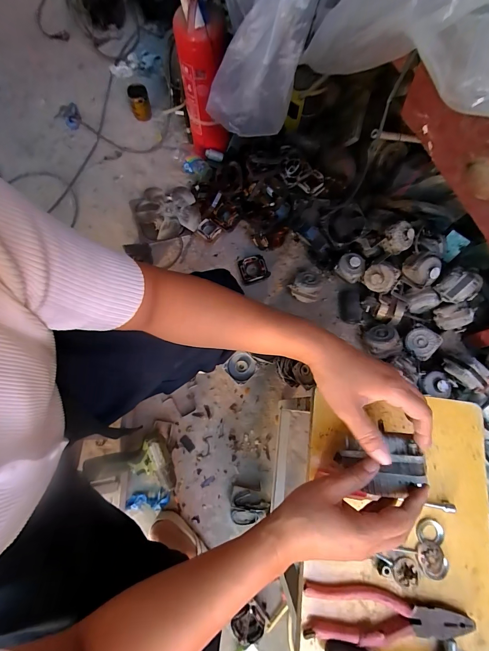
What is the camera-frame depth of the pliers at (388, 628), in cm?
34.8
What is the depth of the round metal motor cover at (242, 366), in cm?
87.0
